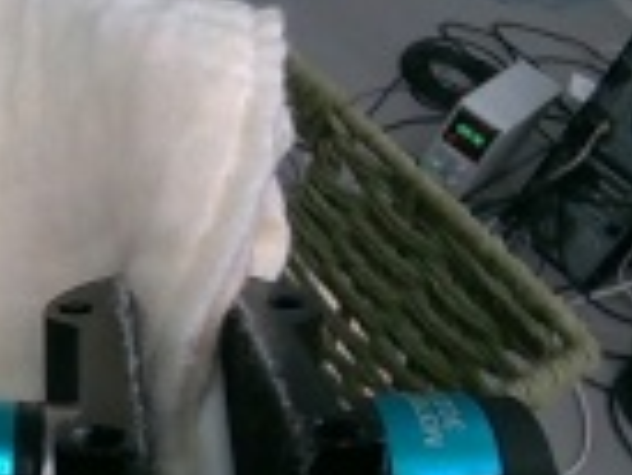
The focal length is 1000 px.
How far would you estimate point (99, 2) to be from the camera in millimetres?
125

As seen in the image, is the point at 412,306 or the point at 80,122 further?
the point at 412,306

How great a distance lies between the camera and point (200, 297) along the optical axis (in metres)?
0.105

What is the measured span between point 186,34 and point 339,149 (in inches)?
6.56

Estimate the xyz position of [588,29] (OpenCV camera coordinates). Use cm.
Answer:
(52.5, -41.3, 226.6)

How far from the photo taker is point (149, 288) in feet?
0.351

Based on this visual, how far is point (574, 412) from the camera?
1432mm

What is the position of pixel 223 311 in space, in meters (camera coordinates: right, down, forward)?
(-0.010, 0.008, 0.106)

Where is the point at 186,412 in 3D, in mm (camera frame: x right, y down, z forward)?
(-13, 17, 99)

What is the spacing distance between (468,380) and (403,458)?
0.644 feet

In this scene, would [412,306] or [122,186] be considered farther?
[412,306]

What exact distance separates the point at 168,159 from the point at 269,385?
0.115 feet

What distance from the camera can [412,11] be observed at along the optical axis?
81.24 inches

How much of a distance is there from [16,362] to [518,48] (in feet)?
6.779

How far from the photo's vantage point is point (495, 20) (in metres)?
2.157

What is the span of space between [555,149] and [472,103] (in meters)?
0.133

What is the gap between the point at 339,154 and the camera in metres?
0.284

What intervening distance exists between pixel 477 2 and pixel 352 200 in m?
1.972

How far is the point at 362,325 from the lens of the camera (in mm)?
295

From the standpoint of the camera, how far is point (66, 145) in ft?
0.392
